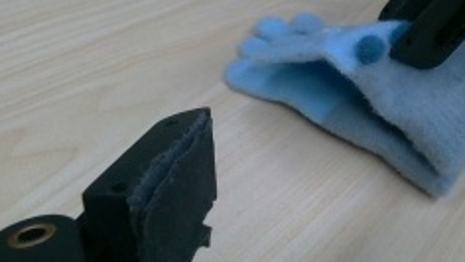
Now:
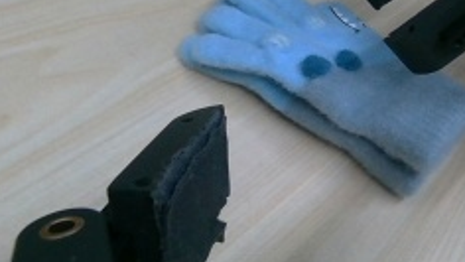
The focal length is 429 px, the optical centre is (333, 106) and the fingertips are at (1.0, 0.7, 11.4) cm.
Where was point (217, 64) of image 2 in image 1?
[257, 84]
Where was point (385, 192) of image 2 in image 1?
[419, 193]
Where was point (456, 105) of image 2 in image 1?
out of view
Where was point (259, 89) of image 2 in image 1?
[297, 104]
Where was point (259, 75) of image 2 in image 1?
[296, 91]
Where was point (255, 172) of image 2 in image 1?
[295, 186]
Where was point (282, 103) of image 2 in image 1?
[319, 115]
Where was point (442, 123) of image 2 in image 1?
out of view
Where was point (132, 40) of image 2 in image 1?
[178, 73]
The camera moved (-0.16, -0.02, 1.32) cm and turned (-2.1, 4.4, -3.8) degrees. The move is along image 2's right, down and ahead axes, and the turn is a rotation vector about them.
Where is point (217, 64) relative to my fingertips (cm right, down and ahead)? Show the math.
Same point in image 1: (257, 84)
Lens distortion: small
With the camera's turn undone = (257, 84) rotated by (2.1, -4.4, 3.8) degrees = (224, 62)
Disparity in x = 224 − 217 = 7 px, too small to triangulate
Depth ≈ 18.7 cm
Right of the camera = (x − centre x) × depth / focal length = (217 − 333) × 18.7 / 429 = -5.1 cm
Down from the camera = (y − centre y) × depth / focal length = (64 − 106) × 18.7 / 429 = -1.8 cm
Offset = (right, down, depth) − fingertips = (-5.1, -1.8, 18.7) − (1.0, 0.7, 11.4) = (-6.1, -2.5, 7.3) cm
Between the fingers? no
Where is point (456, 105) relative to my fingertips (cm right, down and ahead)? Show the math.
Same point in image 1: out of view, so can't triangulate
Depth ≈ 18.5 cm
Right of the camera = (x − centre x) × depth / focal length = (456 − 333) × 18.5 / 429 = 5.3 cm
Down from the camera = (y − centre y) × depth / focal length = (105 − 106) × 18.5 / 429 = 0.0 cm
Offset = (right, down, depth) − fingertips = (5.3, 0.0, 18.5) − (1.0, 0.7, 11.4) = (4.3, -0.7, 7.1) cm
Between the fingers? no
